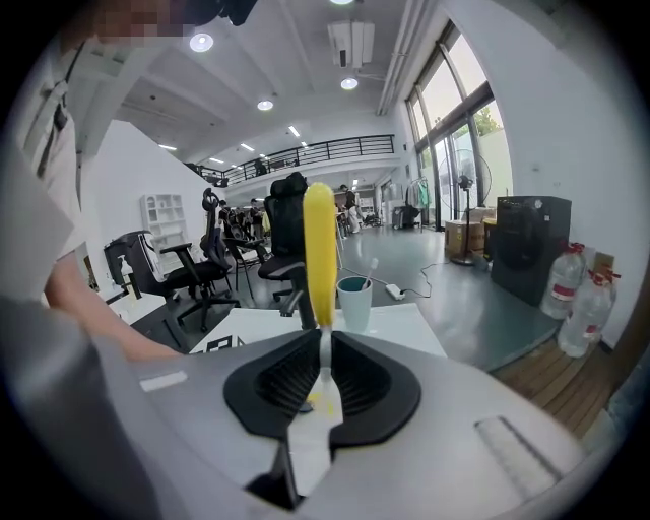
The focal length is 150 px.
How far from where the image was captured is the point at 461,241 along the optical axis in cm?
178.2

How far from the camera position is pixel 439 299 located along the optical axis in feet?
3.68

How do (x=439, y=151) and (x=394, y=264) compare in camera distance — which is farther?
(x=439, y=151)

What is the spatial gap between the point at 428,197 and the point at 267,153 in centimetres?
559.1

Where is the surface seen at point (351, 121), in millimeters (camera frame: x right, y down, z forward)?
(813, -4594, 4231)

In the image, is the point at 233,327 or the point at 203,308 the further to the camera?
the point at 203,308

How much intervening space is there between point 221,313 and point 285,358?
64.89 inches

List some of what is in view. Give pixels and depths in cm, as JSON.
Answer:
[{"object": "brush", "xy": [319, 254], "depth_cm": 8.9}]

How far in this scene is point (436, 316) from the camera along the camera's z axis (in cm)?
94.1

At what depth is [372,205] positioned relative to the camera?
213.90 inches

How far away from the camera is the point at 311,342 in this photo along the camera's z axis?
89mm

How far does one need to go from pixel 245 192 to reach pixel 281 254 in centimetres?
559.6

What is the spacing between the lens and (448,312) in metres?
0.94

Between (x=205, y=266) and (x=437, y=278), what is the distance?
2.25 meters

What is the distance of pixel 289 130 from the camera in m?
4.44

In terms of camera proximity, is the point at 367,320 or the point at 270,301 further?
the point at 270,301

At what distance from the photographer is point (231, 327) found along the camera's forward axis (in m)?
0.40

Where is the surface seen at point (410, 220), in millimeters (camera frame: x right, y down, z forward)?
(2570, -1074, 4376)
